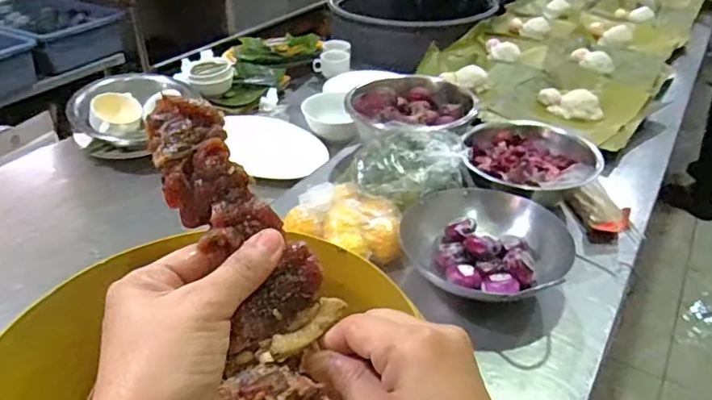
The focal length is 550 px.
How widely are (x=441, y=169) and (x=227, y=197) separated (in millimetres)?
692

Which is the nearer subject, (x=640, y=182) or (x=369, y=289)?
(x=369, y=289)

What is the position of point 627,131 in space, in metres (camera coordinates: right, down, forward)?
(0.633, -0.161, 1.289)

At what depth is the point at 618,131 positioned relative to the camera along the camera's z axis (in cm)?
128.1

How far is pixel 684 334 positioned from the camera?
199.2 cm

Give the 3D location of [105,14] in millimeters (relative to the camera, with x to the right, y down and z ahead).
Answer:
(-1176, -869, 2595)

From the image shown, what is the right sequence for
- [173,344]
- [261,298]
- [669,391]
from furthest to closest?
1. [669,391]
2. [261,298]
3. [173,344]

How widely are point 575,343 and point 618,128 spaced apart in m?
0.70

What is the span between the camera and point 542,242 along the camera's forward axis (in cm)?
86.7

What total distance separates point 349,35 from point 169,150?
159.9cm

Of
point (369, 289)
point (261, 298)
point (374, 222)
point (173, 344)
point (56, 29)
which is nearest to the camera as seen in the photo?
point (173, 344)

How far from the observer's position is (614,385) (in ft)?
5.71

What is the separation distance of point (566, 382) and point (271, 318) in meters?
0.56

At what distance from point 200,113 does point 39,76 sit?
2515 mm

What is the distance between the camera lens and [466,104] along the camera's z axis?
1203mm

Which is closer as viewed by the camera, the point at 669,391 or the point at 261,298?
the point at 261,298

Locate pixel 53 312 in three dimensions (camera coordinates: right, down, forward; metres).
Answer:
(-0.207, 0.077, 0.379)

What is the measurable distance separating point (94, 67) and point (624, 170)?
234.9 centimetres

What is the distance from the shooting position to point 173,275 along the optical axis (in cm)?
27.2

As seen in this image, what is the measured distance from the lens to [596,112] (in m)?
1.30

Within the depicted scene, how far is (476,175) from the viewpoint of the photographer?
39.66 inches

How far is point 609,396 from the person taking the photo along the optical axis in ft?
5.61

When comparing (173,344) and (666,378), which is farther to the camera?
(666,378)
